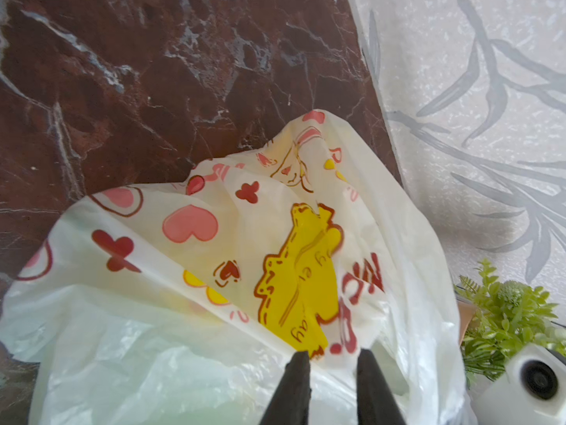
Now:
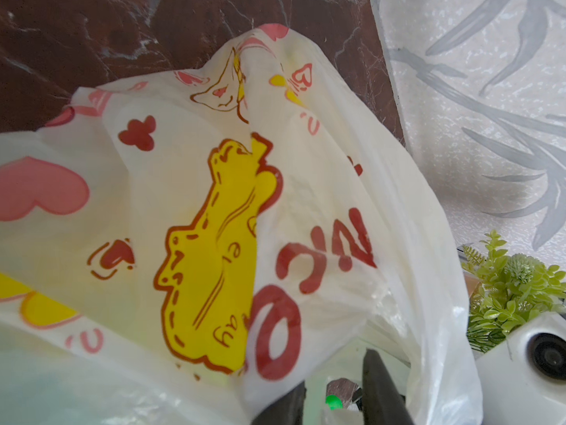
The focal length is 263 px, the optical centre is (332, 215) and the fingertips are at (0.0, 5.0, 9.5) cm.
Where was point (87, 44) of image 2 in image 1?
[186, 114]
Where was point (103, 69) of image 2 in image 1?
[193, 129]
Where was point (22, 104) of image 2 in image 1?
[144, 153]
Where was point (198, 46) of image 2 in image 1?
[253, 114]
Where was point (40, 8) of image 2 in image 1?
[165, 93]
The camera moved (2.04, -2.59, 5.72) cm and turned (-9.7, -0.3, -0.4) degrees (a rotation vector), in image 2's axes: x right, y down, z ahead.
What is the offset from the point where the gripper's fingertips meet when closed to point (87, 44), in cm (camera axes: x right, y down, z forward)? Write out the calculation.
In image 1: (186, 114)
Lens distortion: small
With the camera's turn undone = (186, 114) rotated by (9.7, 0.3, 0.4) degrees = (176, 58)
Parallax in x = 176 - 87 = 89 px
Pixels from centre = 176 - 332 = -156 px
Depth = (focal length * move right - pixels from centre * move ahead) / parallax = (263 * 2.04 - (-156) * 5.72) / 89 = (536.52 - (-892.32)) / 89 = 1428.84 / 89 = 16.1 cm
Right of the camera ~ -15.1 cm
Down from the camera ~ -9.8 cm
From the fingertips = (right, down, depth) - fingertips = (-15.1, -9.8, 16.1) - (0.0, 5.0, 9.5) = (-15.1, -14.8, 6.6) cm
Between the fingers? no
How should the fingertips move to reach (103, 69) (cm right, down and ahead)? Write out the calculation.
In image 1: (193, 129)
Lens distortion: small
With the camera's turn undone = (193, 129) rotated by (9.7, 0.3, 0.4) degrees = (185, 76)
Parallax in x = 185 - 103 = 82 px
Pixels from centre = 185 - 332 = -147 px
Depth = (focal length * move right - pixels from centre * move ahead) / parallax = (263 * 2.04 - (-147) * 5.72) / 82 = (536.52 - (-840.84)) / 82 = 1377.36 / 82 = 16.8 cm
Right of the camera ~ -14.7 cm
Down from the camera ~ -8.8 cm
From the fingertips = (right, down, depth) - fingertips = (-14.7, -8.8, 16.8) - (0.0, 5.0, 9.5) = (-14.7, -13.8, 7.3) cm
Between the fingers? no
